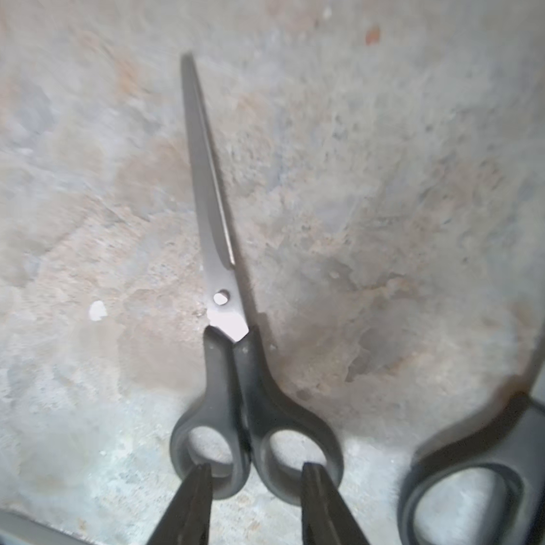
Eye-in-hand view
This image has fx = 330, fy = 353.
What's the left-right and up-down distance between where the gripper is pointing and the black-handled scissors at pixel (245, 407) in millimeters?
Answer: 5 mm left / 1 mm up
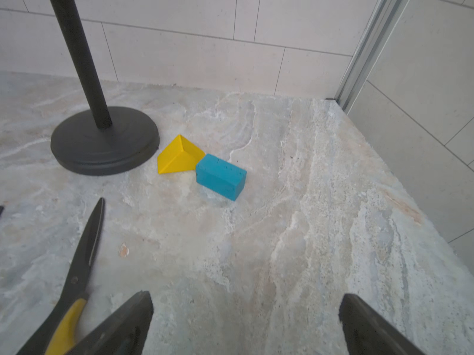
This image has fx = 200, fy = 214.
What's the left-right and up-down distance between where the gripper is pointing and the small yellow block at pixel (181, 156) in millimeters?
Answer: 76 mm left / 14 mm up
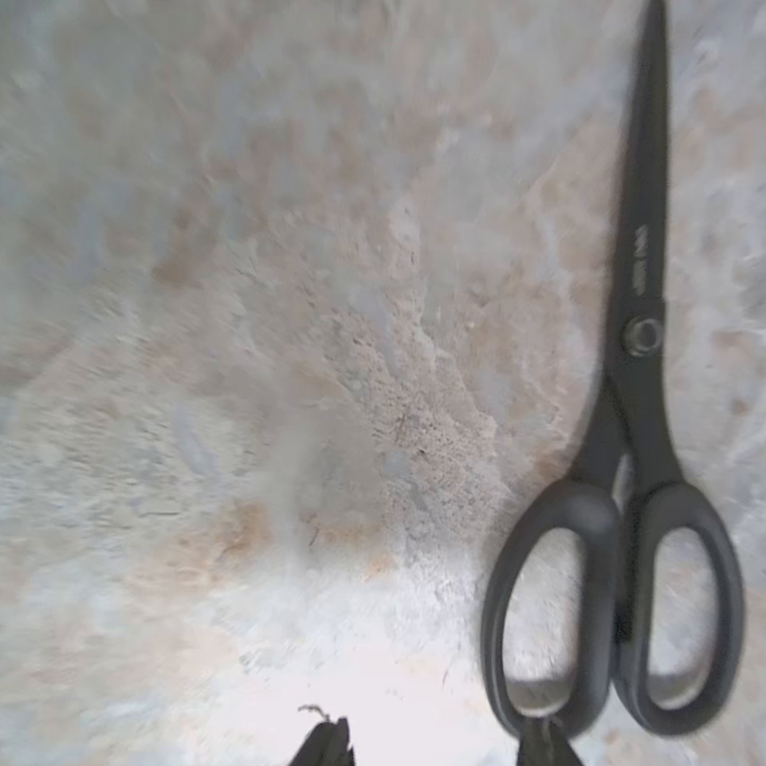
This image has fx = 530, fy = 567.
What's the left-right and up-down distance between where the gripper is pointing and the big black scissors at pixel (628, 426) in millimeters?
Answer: 46 mm right / 31 mm up
